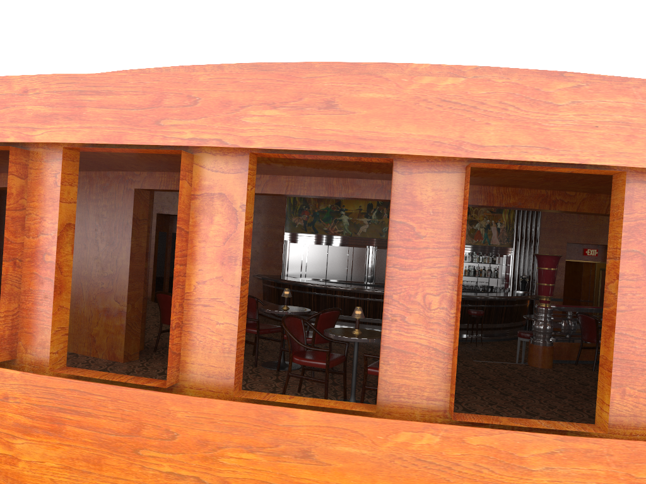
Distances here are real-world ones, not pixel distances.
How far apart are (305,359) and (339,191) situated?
177 centimetres

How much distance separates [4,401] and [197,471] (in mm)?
1398

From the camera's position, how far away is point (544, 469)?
302 centimetres

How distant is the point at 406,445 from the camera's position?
10.1 feet

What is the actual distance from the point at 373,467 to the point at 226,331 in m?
1.18

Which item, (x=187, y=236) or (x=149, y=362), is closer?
(x=187, y=236)

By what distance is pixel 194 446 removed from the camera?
3.27 m

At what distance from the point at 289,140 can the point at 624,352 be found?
227 centimetres

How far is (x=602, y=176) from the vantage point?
14.8 feet

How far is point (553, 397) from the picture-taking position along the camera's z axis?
247 inches

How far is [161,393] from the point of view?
3319mm

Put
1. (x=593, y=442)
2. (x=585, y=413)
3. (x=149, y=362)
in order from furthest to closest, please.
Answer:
(x=149, y=362)
(x=585, y=413)
(x=593, y=442)

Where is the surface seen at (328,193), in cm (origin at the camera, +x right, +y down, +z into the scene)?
(6, -59, 585)

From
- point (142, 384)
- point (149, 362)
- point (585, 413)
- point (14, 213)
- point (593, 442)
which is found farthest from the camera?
point (149, 362)

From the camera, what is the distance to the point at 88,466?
343cm

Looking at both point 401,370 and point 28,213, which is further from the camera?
point 28,213

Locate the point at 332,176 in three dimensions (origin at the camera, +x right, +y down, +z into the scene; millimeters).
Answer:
(94, -754, 5770)

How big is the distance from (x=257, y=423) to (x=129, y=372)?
11.2 feet

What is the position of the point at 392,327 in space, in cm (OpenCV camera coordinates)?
(41, 46, 330)

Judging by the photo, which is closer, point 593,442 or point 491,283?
point 593,442

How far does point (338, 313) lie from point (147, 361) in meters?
2.37

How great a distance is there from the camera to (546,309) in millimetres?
7999

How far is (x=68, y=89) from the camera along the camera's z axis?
349 cm
